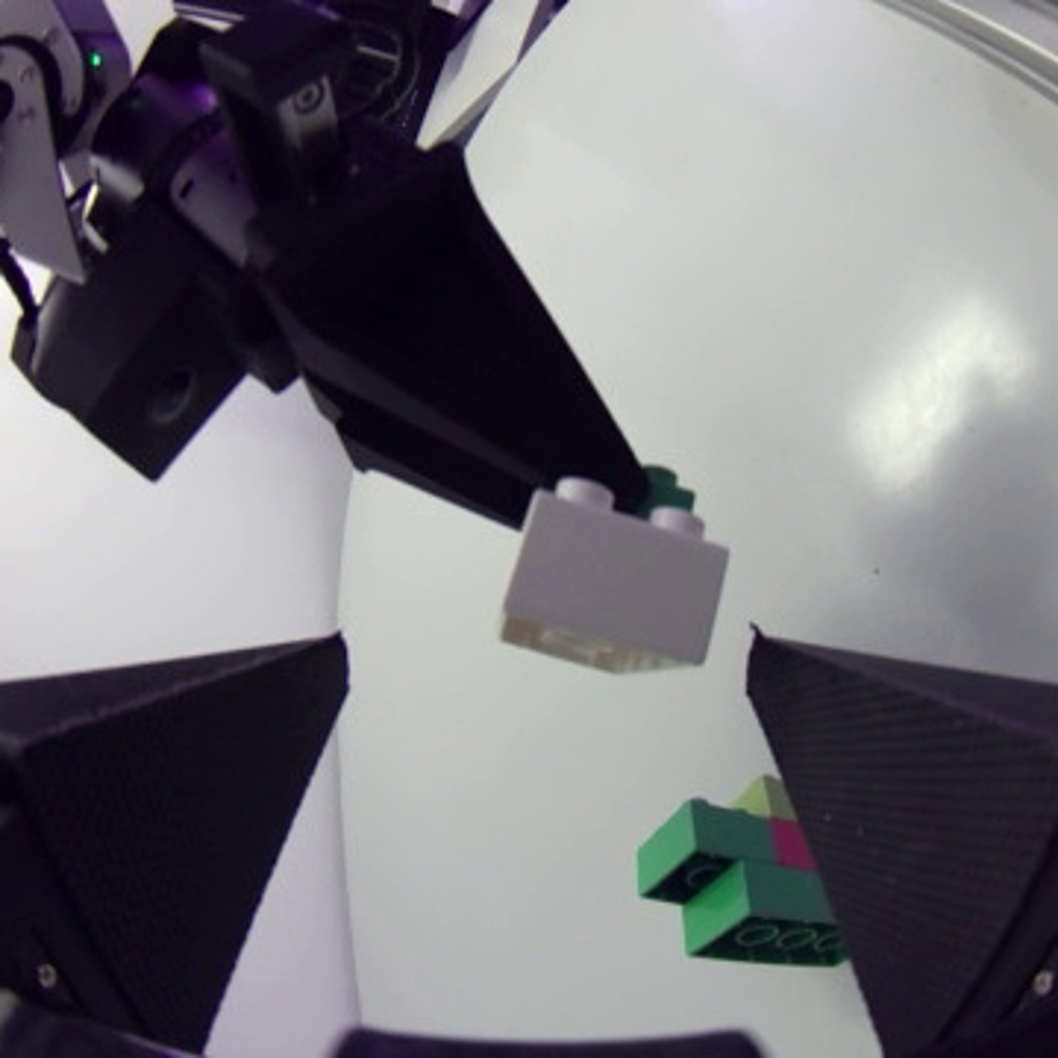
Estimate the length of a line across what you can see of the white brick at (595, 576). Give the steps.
True size ≈ 3.0 cm
Opposite edges: (518, 554), (716, 610)
Apparent size = sqrt((716 - 518)^2 + (610 - 554)^2) = 206 px
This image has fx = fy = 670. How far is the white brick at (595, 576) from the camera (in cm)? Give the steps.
Distance = focal length * true size / apparent size = 670 * 3.0 / 206 = 9.8 cm
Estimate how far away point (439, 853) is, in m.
0.44
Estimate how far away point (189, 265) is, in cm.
13.4
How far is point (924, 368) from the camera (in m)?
0.21
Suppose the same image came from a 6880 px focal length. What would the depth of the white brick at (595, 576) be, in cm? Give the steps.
Distance = focal length * true size / apparent size = 6880 * 3.0 / 206 = 100.2 cm
